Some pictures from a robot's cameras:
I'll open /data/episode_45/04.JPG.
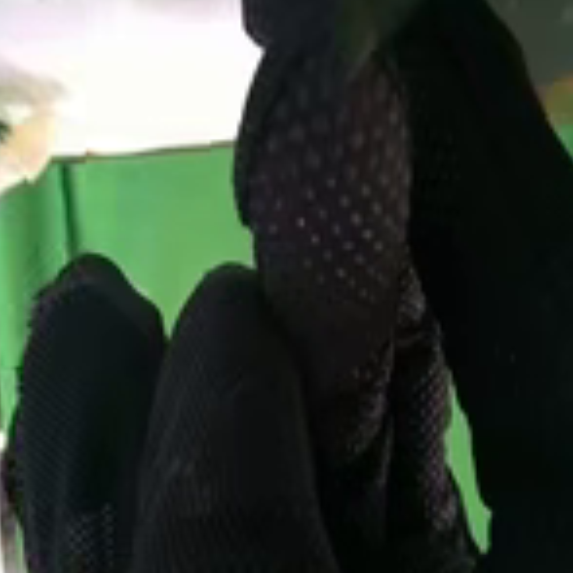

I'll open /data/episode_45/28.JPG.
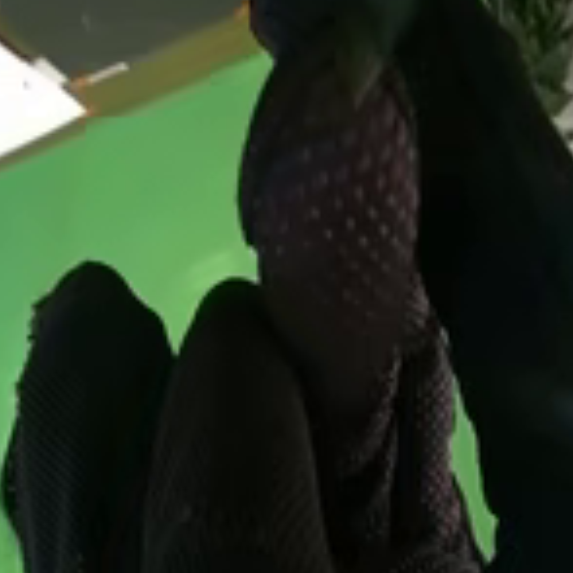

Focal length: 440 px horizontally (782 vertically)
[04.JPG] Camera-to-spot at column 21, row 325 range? Roughly 121.7 cm.
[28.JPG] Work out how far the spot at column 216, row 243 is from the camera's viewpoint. Roughly 120.1 cm.
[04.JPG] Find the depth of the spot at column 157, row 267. Roughly 119.7 cm.
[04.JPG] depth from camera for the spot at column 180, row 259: Roughly 118.4 cm.
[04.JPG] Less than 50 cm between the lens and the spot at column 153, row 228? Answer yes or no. No.
